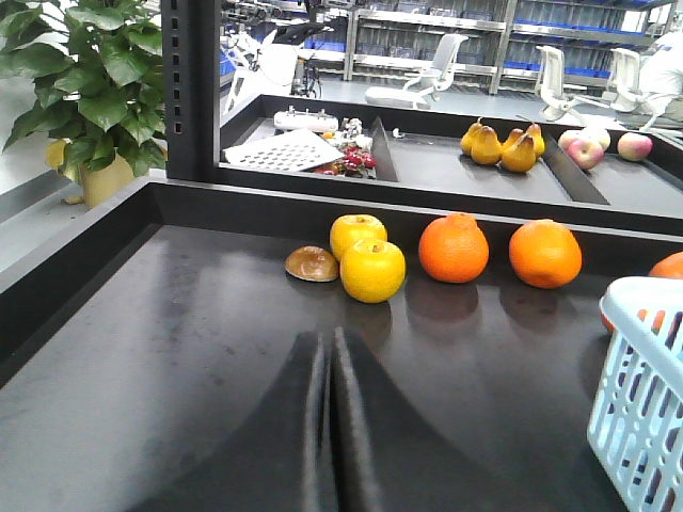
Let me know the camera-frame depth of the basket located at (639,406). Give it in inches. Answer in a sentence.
The basket located at (639,406) lies at roughly 15 inches from the camera.
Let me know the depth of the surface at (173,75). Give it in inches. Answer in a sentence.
The surface at (173,75) lies at roughly 32 inches from the camera.
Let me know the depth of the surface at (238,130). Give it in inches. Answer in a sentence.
The surface at (238,130) lies at roughly 52 inches from the camera.
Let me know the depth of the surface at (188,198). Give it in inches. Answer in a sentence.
The surface at (188,198) lies at roughly 33 inches from the camera.
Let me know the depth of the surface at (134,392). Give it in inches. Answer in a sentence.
The surface at (134,392) lies at roughly 19 inches from the camera.
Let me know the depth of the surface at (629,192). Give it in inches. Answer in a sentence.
The surface at (629,192) lies at roughly 47 inches from the camera.
